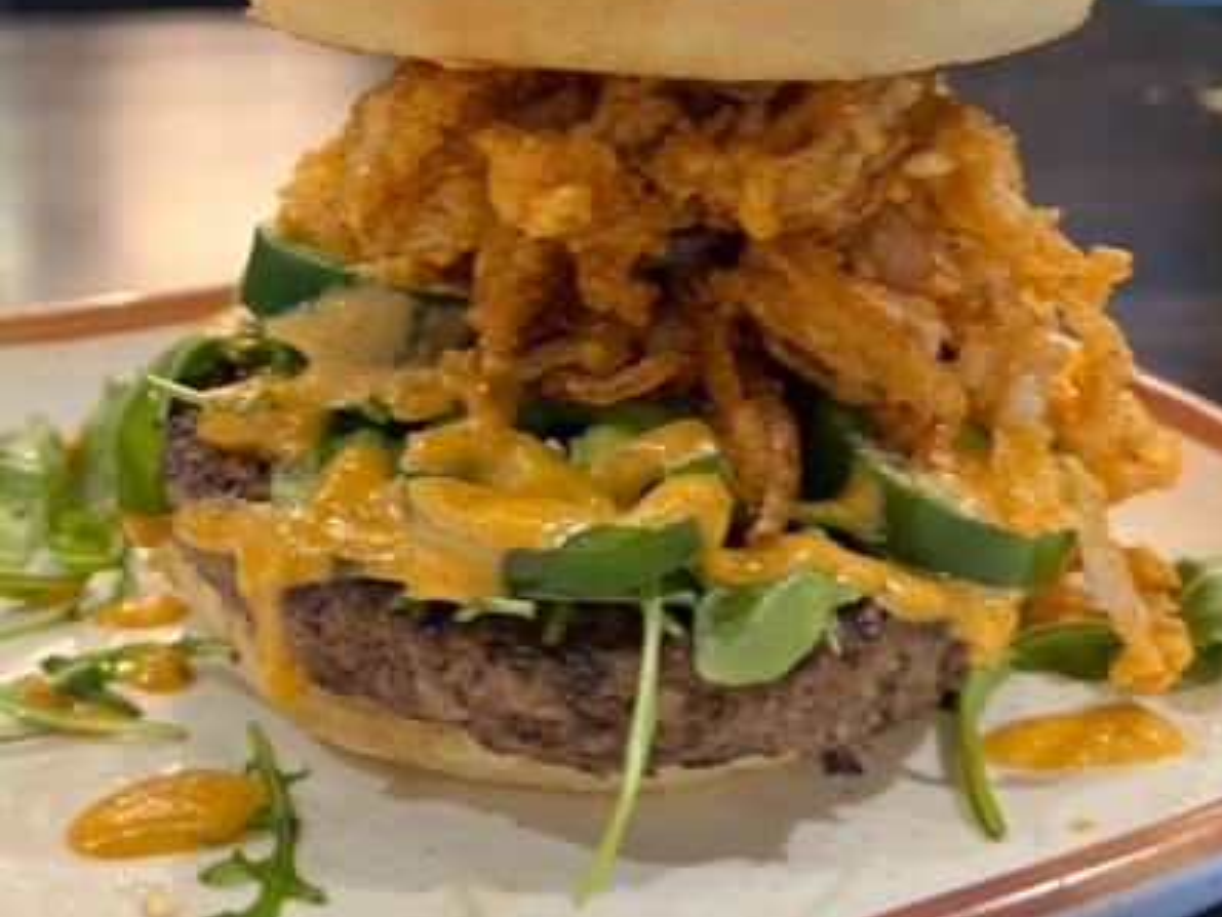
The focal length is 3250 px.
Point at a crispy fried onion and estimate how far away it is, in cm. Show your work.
Location: (749, 260)
Edges: (318, 149), (1174, 444)
Apparent size = sqrt((1174 - 318)^2 + (444 - 149)^2) = 905 px
True size ≈ 11.3 cm
Depth = focal length * true size / apparent size = 3250 * 11.3 / 905 = 40.6 cm
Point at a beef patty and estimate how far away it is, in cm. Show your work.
Location: (574, 666)
Edges: (192, 561), (931, 709)
Apparent size = sqrt((931 - 192)^2 + (709 - 561)^2) = 754 px
True size ≈ 8.8 cm
Depth = focal length * true size / apparent size = 3250 * 8.8 / 754 = 37.9 cm
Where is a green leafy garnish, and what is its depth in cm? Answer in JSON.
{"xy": [1094, 650], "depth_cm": 41.1}
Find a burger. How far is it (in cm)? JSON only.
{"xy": [651, 250], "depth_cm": 40.1}
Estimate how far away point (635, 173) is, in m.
0.400
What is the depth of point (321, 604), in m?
0.388
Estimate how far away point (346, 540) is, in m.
0.388
